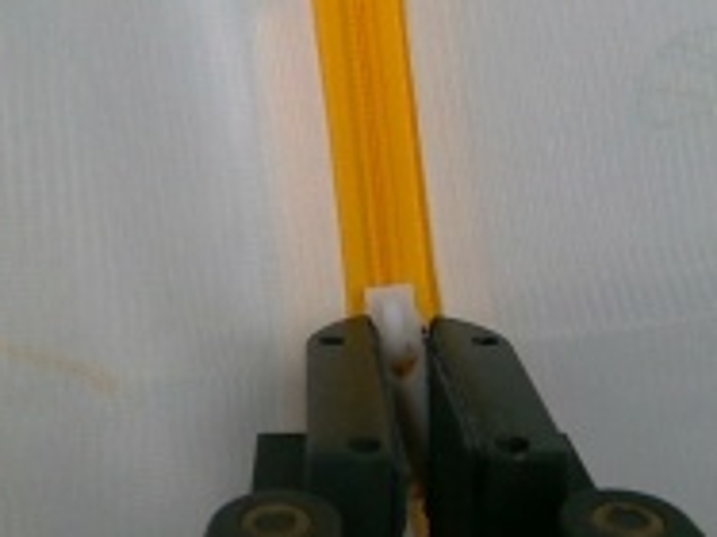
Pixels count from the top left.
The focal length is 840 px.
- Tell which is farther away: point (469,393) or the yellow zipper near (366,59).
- the yellow zipper near (366,59)
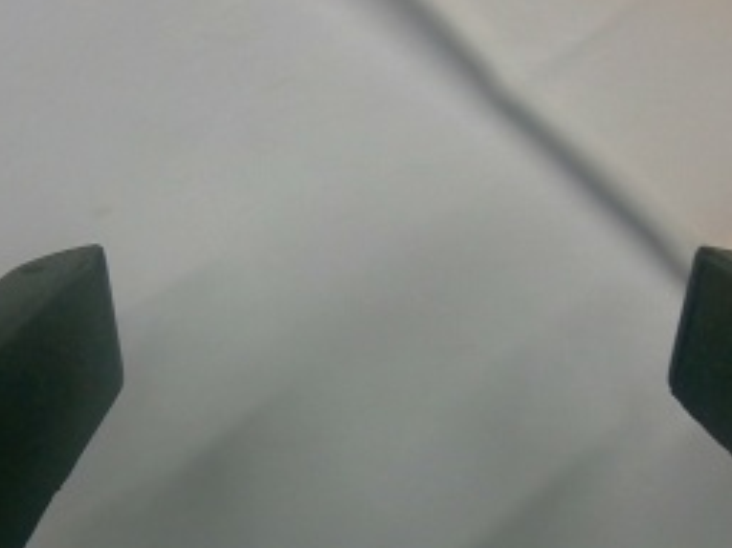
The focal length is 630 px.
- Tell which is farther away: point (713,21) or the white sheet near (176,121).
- point (713,21)
